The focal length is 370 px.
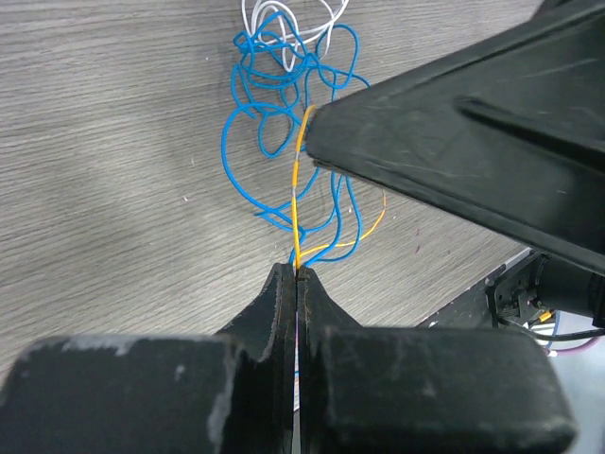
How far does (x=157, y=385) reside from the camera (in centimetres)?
3.1

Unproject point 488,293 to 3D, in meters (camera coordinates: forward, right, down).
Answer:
(0.400, 0.200, 0.070)

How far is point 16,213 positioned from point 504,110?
0.21 metres

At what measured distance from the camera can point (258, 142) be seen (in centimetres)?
24.3

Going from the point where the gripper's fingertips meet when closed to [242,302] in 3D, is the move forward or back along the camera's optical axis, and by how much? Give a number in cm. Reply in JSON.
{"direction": "forward", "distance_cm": 9.7}

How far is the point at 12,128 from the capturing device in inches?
6.88

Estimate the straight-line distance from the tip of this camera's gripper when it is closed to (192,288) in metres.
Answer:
0.10

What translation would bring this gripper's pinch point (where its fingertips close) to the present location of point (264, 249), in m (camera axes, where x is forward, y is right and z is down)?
(0.103, -0.023, -0.005)

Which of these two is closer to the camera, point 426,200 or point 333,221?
point 426,200

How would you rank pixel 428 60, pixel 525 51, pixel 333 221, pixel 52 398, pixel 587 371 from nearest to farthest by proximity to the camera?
pixel 52 398 → pixel 525 51 → pixel 333 221 → pixel 428 60 → pixel 587 371

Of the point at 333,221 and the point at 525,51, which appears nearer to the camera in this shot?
the point at 525,51

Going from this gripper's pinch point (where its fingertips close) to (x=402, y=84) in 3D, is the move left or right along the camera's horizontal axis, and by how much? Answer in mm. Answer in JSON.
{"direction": "right", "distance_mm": 25}

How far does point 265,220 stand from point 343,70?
12.9cm

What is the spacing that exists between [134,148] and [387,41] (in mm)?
214

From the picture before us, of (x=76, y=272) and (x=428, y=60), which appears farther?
(x=428, y=60)

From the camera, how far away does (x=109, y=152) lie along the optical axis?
19.7 cm

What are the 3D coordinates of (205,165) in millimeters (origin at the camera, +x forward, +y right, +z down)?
(226, -60, -39)

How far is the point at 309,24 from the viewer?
258 mm

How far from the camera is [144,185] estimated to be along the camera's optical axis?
208 mm

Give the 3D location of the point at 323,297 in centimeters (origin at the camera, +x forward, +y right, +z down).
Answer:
(10.5, 0.6, 1.9)

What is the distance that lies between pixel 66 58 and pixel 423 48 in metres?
0.27

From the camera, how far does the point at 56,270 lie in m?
0.19

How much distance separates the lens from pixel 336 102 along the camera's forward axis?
8.5cm

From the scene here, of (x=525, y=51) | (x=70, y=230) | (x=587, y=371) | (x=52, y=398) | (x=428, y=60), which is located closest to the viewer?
(x=52, y=398)

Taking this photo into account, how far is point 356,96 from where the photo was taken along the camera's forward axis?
8.4 centimetres

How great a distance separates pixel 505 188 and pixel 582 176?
17 millimetres

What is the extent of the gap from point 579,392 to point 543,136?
648mm
